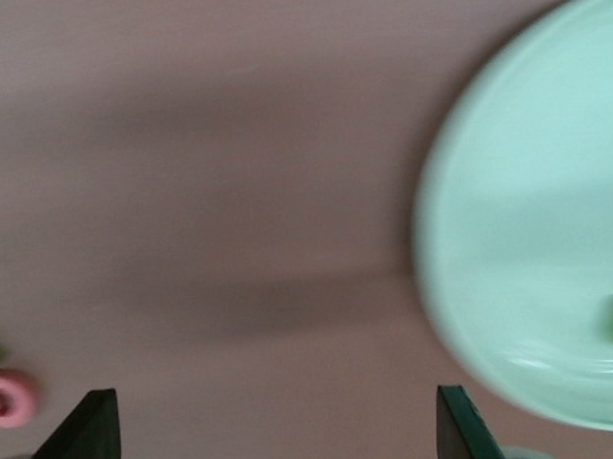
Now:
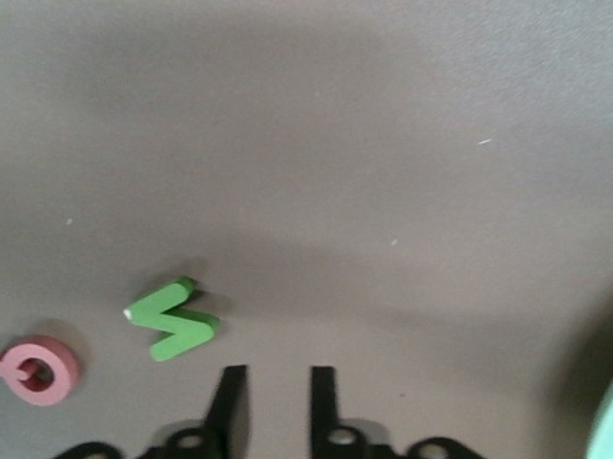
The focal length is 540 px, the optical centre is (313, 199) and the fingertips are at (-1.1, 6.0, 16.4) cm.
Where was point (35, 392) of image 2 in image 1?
[5, 417]
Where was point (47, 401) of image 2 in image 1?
[17, 422]
